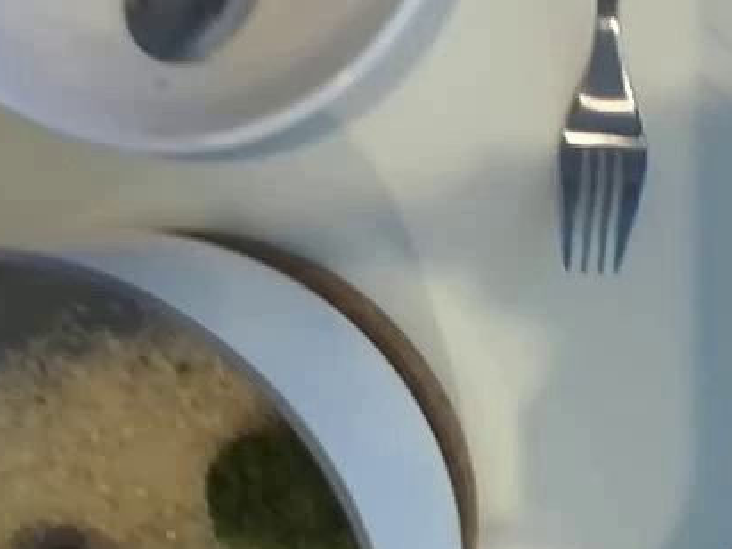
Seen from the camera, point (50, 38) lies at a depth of 42.6 cm.
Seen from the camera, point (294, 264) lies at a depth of 43.3 cm.
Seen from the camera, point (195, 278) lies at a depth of 34.2 cm.
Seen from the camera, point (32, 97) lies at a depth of 40.0 cm.
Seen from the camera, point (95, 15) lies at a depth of 43.0 cm.
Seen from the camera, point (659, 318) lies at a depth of 40.4 cm.
